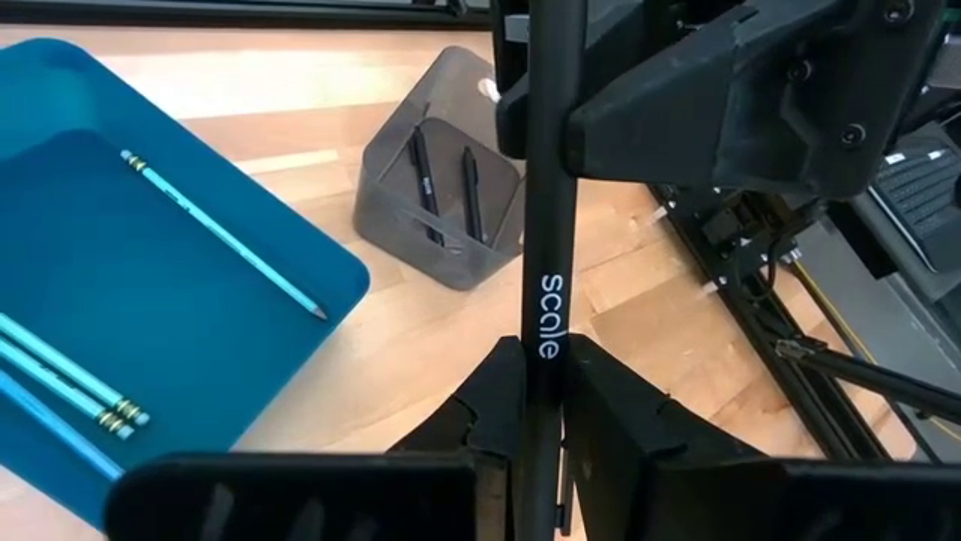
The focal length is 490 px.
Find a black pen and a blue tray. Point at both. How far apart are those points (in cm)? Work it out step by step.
Black pen: pixel (418, 145), depth ≈ 47.5 cm
Blue tray: pixel (125, 284), depth ≈ 31.5 cm
Gap across the image ≈ 21.6 cm
Depth gap = 47.5 - 31.5 = 16.0 cm
Total distance = sqrt(gap across the image^2 + depth gap^2) = sqrt(21.6^2 + 16.0^2) = 26.9 cm
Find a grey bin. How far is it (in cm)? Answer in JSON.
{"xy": [448, 107], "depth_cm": 49.9}
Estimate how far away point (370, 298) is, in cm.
38.8
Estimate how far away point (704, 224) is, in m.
0.584
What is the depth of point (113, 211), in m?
0.332
